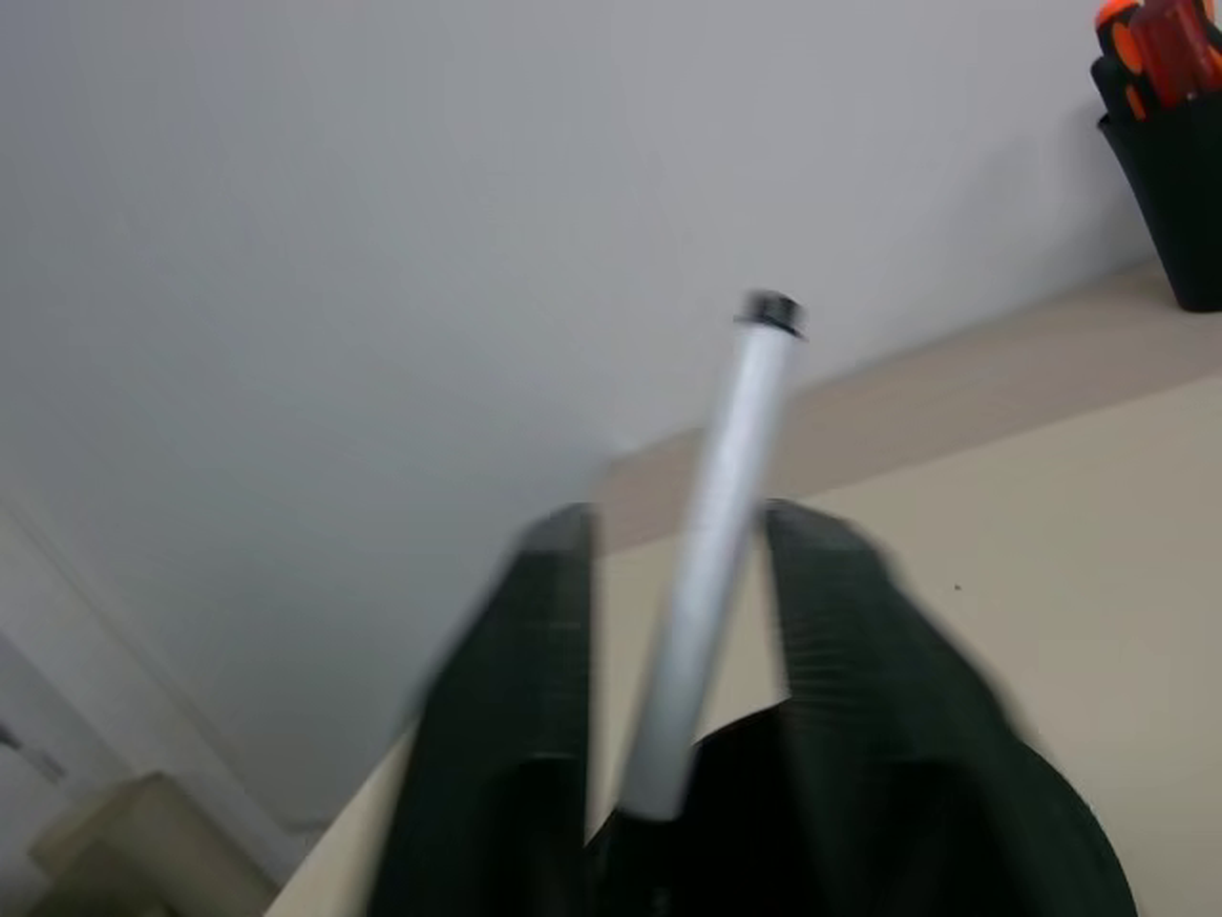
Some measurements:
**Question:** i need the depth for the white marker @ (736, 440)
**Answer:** Depth: 4.1in.

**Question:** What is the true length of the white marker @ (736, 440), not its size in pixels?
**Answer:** Around 2.9in, longest side.

